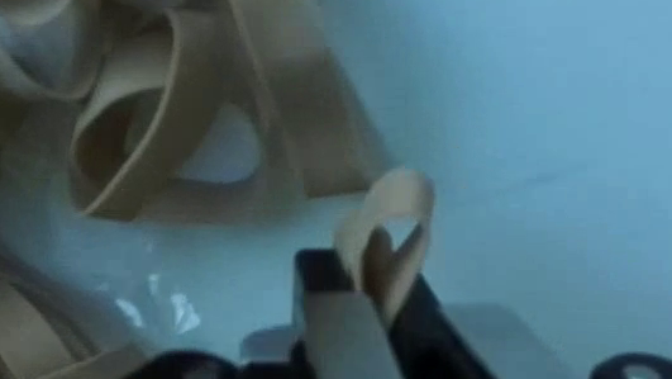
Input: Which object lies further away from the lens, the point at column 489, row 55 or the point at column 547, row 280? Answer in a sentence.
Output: Ranking the point at column 489, row 55 and the point at column 547, row 280 by depth, the farther comes out as the point at column 547, row 280.
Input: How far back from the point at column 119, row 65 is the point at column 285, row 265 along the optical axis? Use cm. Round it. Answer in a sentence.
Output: Measured from the camera, the point at column 285, row 265 sits behind the point at column 119, row 65 by 4 centimeters.
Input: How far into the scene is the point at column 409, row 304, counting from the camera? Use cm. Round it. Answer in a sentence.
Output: The camera is separated from the point at column 409, row 304 by 15 centimeters.
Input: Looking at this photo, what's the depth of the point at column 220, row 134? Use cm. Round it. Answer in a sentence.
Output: The depth of the point at column 220, row 134 is 18 centimeters.
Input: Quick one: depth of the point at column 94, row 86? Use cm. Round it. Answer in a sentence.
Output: The point at column 94, row 86 sits 17 centimeters from the camera.
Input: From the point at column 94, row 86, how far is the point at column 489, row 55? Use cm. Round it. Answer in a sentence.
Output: The real-world distance between the point at column 94, row 86 and the point at column 489, row 55 is approximately 7 centimeters.
